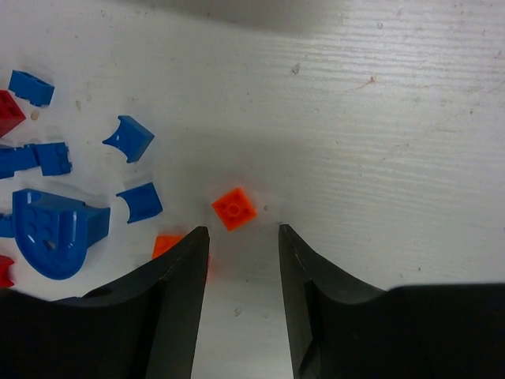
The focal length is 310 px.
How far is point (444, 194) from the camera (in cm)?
14.0
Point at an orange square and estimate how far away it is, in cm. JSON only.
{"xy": [233, 208], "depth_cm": 14.9}
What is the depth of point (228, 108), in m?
0.142
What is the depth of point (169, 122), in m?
0.146
